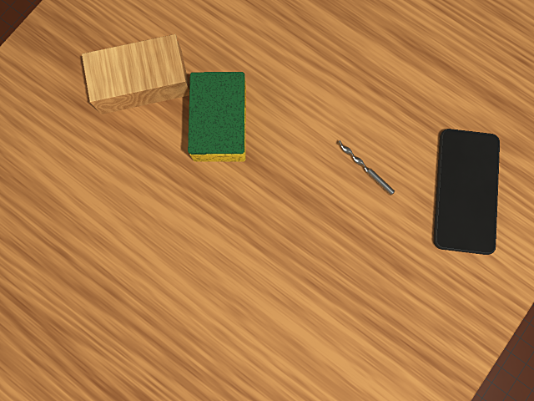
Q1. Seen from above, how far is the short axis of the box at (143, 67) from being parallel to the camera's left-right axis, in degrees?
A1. 78°

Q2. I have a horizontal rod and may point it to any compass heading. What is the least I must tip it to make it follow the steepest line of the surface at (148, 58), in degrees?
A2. 0°

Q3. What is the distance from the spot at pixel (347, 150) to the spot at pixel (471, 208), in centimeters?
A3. 16.4 centimeters

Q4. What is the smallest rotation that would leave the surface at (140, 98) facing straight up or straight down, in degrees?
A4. 90°

